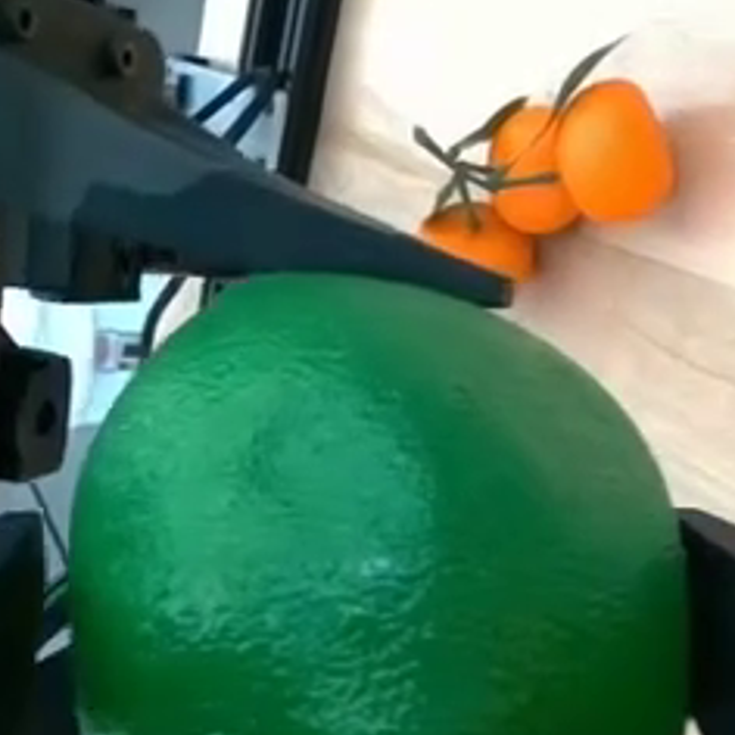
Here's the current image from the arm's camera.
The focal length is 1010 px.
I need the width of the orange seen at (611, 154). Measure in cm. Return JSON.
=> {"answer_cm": 3.2}
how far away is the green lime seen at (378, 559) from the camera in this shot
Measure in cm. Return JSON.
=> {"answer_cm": 8.0}
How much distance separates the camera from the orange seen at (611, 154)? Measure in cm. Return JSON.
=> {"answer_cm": 30.3}
